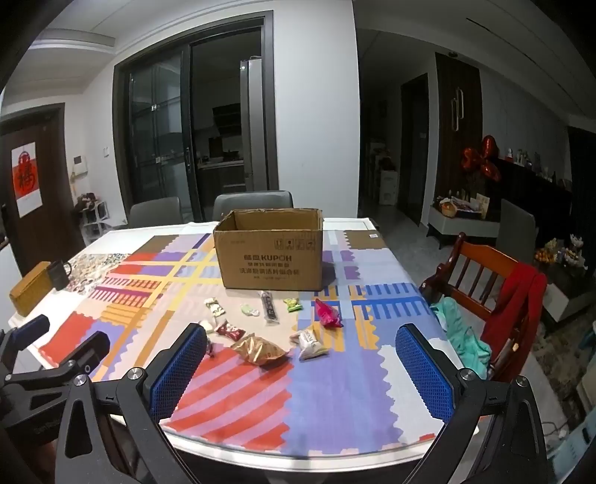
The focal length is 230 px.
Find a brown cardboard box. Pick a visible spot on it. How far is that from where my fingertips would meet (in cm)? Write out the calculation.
Where the fingertips would meet: at (303, 319), depth ≈ 12.9 cm
Brown cardboard box: at (265, 249), depth ≈ 47.0 cm
Ahead = object depth - fingertip depth = 47.0 - 12.9 = 34.1 cm
Right of the fingertips ≈ -7.4 cm
Down from the fingertips ≈ -5.1 cm
Straight-line distance = √(ahead² + right² + down²) = √(34.1² + (-7.4)² + (-5.1)²) = 35.3 cm
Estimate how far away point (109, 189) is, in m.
1.619
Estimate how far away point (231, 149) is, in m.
3.570
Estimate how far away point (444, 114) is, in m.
1.808
